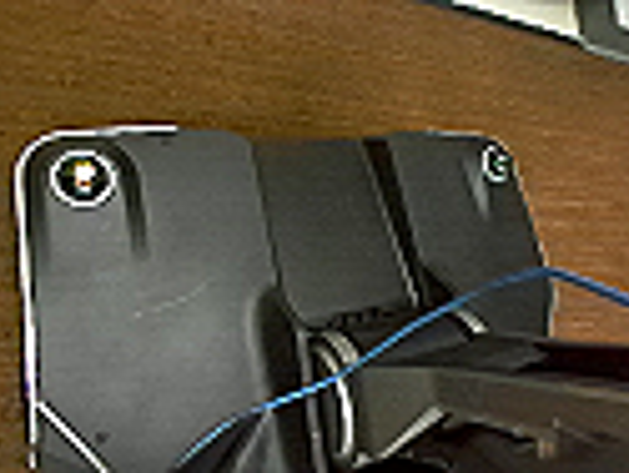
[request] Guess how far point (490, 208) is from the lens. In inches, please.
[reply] roughly 25.4 in
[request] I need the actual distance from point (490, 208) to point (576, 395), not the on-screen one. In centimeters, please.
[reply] roughly 45.6 cm
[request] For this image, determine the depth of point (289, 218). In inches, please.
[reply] roughly 21.8 in
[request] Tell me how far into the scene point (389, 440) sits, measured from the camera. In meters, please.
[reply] roughly 0.355 m
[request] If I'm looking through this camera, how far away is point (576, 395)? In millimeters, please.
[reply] roughly 223 mm
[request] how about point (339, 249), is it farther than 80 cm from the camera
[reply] no
